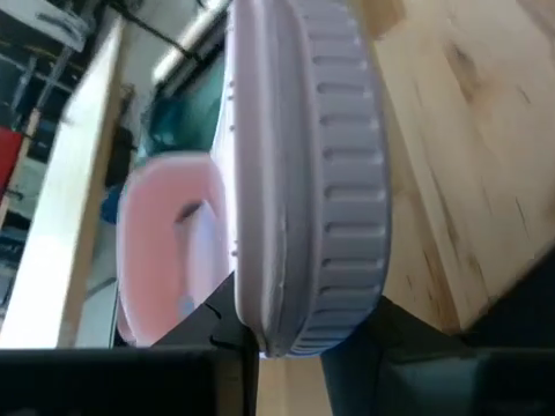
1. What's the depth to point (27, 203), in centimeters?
About 293.7cm from the camera.
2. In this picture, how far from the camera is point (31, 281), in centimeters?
It's about 32.7cm away.
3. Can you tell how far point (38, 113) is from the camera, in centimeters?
Somewhere near 331.3cm.
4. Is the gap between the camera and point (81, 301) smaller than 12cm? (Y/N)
N.
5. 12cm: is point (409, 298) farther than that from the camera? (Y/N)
Y.
